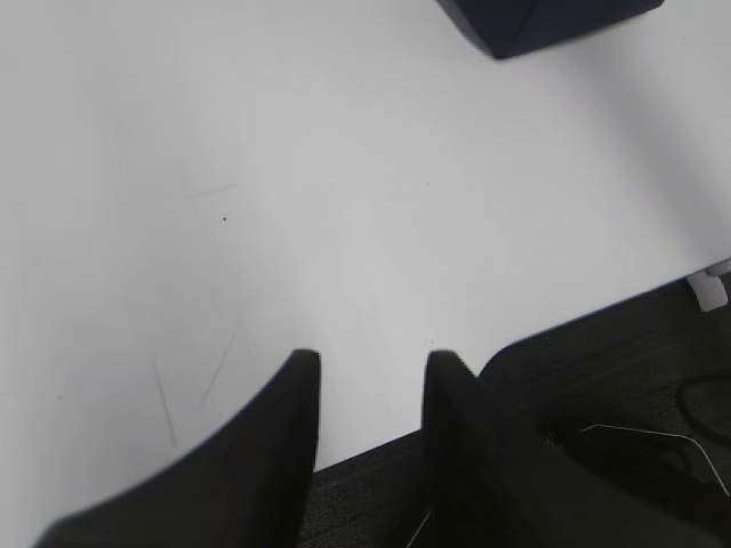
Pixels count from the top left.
(1) Determine whether pixel (267, 362) or the dark floor @ (641, 387) is closer to the camera. Answer in a sentence.
Solution: Measured from the camera, the closer of pixel (267, 362) and the dark floor @ (641, 387) is pixel (267, 362).
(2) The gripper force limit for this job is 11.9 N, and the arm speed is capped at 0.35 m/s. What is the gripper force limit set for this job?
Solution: 11.9 N
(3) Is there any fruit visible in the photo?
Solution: No, there is none.
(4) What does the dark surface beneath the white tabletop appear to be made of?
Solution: Dark fabric or carpet
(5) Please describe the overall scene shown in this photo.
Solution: A pale, lightly scuffed surface fills most of the view, with a dark object partly visible at the top edge. Two dark, blurred gripper fingers extend upward from the bottom. Beyond the edge of the surface, at the lower right, there is a dark area with what look like thin cords.
(6) Depth estimate for the spot @ (549, 22), please. Answer in a sentence.
Solution: The range from the camera to the spot @ (549, 22) is 0.374 m.
